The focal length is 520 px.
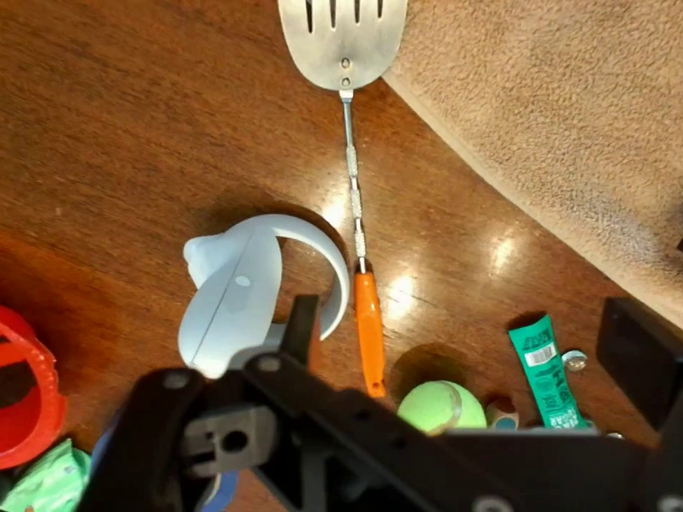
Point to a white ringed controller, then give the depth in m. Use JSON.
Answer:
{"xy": [231, 299], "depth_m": 0.267}

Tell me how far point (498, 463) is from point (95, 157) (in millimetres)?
324

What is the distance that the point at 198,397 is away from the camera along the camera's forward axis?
0.105 meters

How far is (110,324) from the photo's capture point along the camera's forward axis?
384mm

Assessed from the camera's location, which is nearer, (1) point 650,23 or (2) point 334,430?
(2) point 334,430

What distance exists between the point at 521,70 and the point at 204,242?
0.699ft

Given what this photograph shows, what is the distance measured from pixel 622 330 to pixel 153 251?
30.0 centimetres

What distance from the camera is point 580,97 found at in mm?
308

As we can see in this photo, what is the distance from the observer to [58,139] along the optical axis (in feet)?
1.097

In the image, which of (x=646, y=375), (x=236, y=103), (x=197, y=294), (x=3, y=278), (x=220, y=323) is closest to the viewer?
(x=646, y=375)

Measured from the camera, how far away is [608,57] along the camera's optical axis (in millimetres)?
299

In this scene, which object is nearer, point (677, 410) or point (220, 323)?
point (677, 410)

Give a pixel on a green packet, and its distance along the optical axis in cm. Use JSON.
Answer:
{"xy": [546, 377], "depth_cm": 37.1}

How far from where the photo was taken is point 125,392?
407mm

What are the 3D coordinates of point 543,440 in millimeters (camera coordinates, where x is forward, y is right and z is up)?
(93, 37, -33)

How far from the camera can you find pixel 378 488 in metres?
0.079

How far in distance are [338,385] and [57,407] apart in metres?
0.192

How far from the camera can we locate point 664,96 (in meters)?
0.305

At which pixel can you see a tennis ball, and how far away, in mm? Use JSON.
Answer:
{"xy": [443, 407], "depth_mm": 343}

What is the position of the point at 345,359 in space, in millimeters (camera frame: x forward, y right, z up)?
(391, 3, -78)

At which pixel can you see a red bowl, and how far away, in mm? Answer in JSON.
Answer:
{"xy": [45, 383], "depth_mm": 344}
